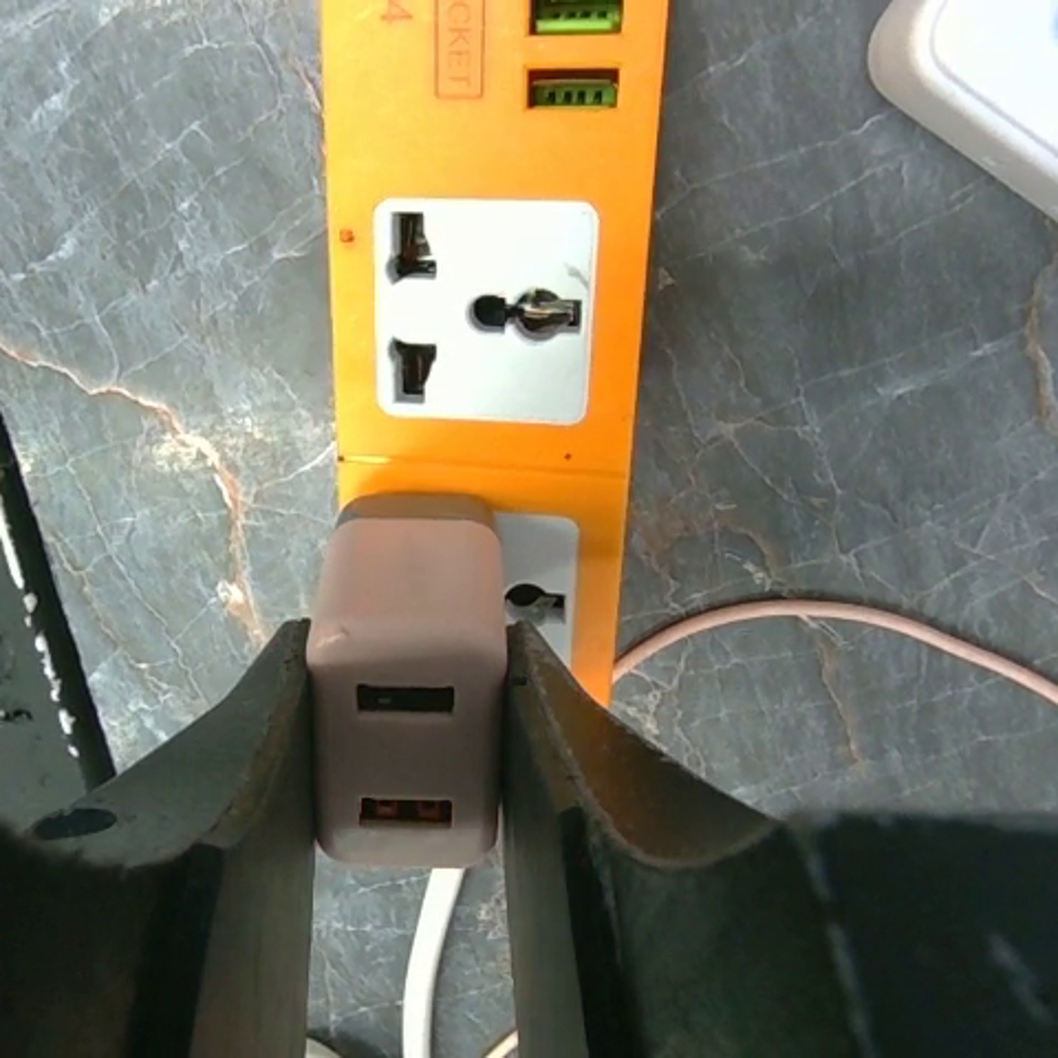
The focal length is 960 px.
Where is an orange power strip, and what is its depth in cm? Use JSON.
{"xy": [488, 93], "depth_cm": 13.4}
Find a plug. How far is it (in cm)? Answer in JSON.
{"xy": [404, 649], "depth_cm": 11.8}
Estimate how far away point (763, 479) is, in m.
0.180
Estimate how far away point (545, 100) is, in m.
0.133
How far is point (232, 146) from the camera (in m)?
0.174
